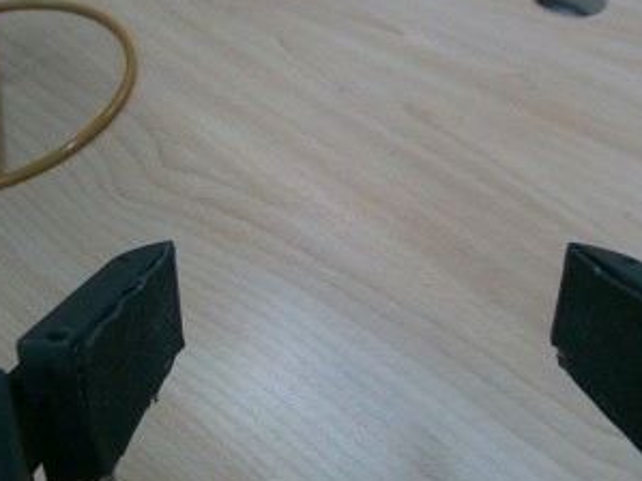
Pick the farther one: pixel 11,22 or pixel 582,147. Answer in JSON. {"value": "pixel 11,22"}
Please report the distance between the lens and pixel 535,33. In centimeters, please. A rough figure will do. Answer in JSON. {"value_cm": 28}
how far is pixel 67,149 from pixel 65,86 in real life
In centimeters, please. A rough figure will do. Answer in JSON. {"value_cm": 5}
